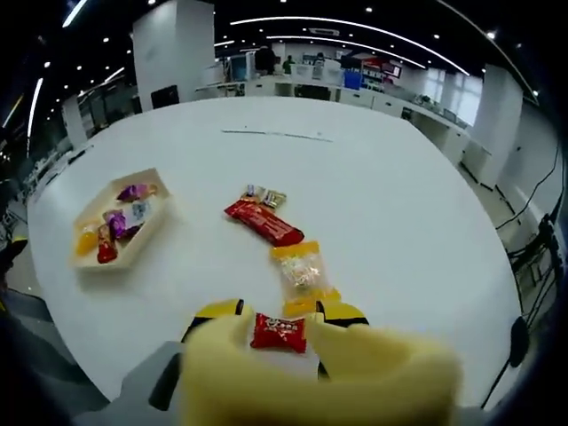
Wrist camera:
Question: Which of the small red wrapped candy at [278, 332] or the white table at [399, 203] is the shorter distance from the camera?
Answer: the small red wrapped candy

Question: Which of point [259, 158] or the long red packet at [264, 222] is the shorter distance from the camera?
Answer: the long red packet at [264, 222]

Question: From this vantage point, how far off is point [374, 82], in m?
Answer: about 3.595 m

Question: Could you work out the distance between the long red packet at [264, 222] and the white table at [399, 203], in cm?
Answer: about 21.5 cm

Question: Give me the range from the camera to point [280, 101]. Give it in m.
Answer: about 0.756 m

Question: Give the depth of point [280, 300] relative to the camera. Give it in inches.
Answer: about 6.2 in

